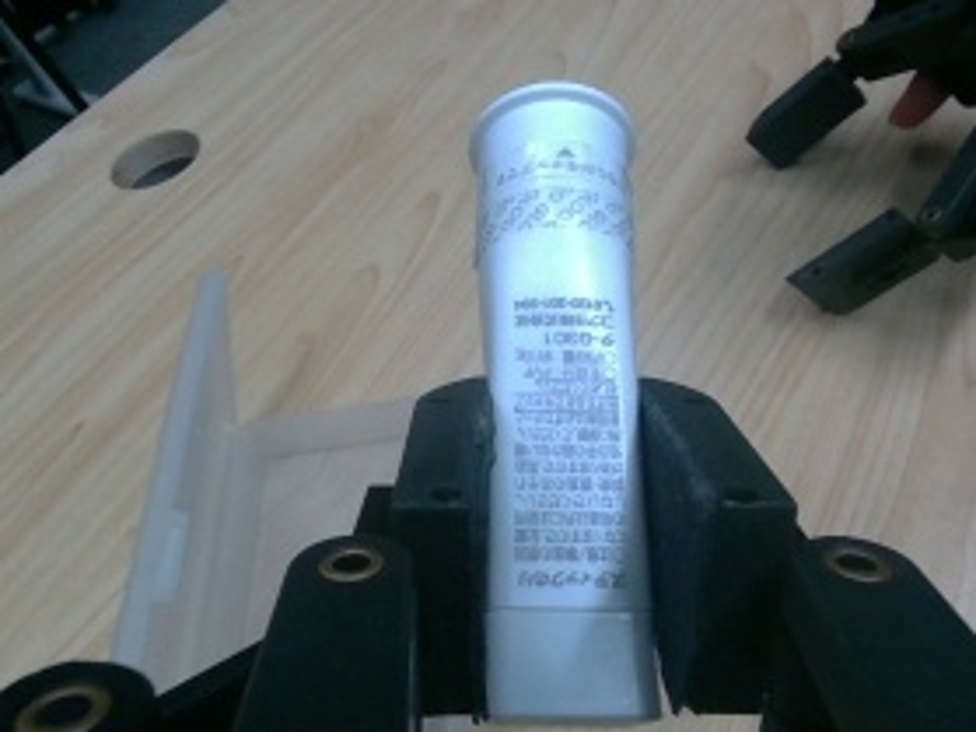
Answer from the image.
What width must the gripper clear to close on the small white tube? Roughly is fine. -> 0.02 meters
